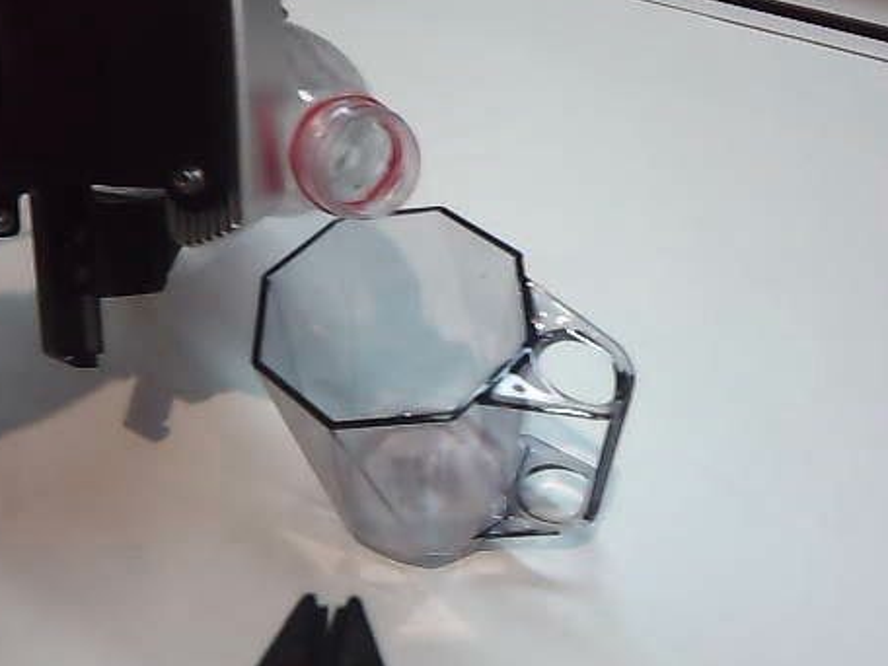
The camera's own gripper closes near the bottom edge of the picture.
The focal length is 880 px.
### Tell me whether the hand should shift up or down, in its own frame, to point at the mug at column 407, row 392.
Down.

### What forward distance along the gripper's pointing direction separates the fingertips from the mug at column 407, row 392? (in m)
0.196 m.

